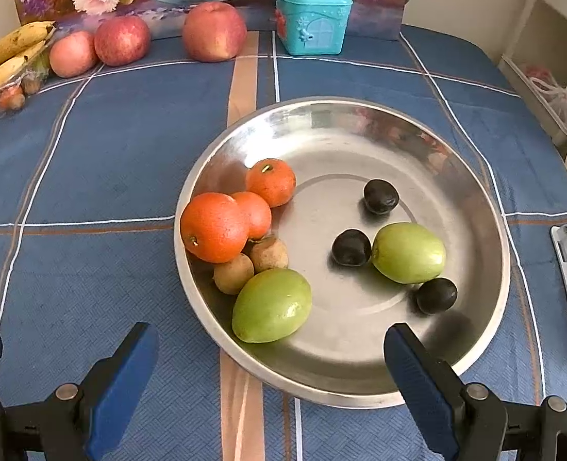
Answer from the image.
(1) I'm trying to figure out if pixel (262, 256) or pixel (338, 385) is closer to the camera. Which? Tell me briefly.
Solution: Pixel (338, 385), it seems.
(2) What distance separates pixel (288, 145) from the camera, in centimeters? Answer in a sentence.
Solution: It's roughly 25.0 cm from the lens.
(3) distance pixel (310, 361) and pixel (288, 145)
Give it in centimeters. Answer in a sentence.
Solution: It's about 16.4 cm.
